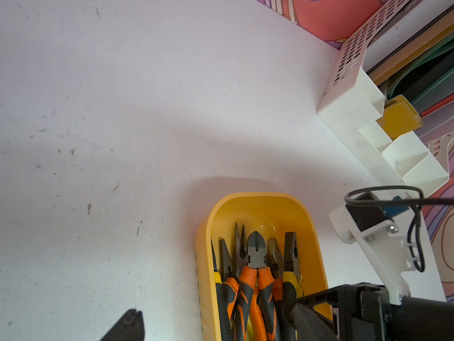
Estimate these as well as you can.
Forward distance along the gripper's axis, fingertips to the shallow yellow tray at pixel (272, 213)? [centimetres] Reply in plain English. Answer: The along-axis distance from the fingertips to the shallow yellow tray at pixel (272, 213) works out to 22.0 cm.
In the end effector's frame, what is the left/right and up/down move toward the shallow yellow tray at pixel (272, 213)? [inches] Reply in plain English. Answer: To center the shallow yellow tray at pixel (272, 213) on the tool axis, the gripper moves 3.3 in right and 3.2 in down.
